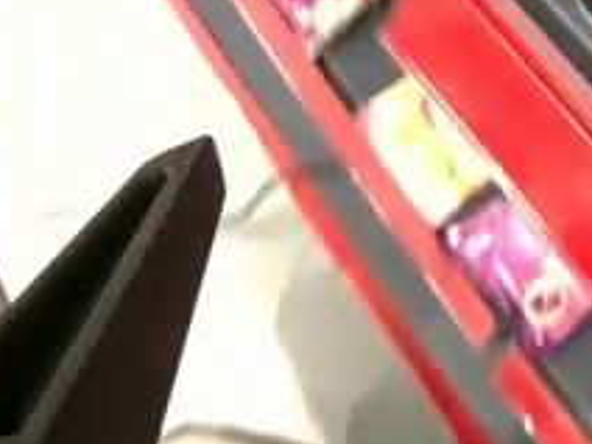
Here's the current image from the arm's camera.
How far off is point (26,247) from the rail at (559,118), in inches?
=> 48.7 in
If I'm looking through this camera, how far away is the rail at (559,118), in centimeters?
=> 21.7 cm
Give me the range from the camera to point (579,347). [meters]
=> 0.584 m
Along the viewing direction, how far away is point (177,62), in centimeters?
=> 140.2 cm
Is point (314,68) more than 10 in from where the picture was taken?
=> yes
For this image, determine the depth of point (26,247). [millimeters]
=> 1379 mm
